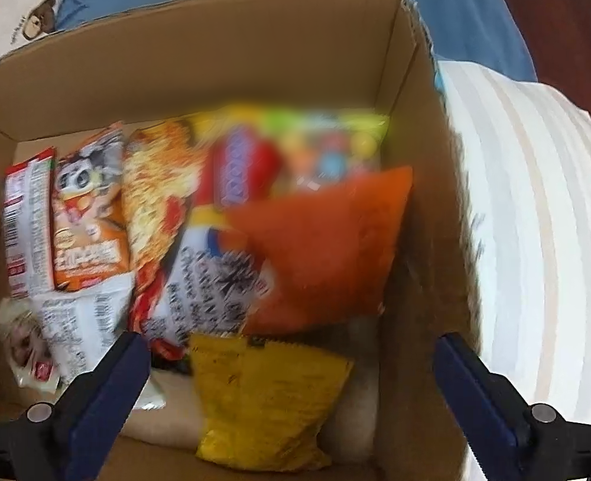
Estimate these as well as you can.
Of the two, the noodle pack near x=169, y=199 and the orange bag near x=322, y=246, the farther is the noodle pack.
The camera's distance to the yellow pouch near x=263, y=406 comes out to 16.4 cm.
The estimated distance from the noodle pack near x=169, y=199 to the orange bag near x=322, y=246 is 9.1 cm.
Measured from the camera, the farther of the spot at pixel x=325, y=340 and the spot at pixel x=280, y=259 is the spot at pixel x=325, y=340.
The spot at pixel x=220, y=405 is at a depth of 17.0 cm.
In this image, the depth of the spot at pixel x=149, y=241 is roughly 18.4 cm.
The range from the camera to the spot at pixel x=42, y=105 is 19.5 cm.
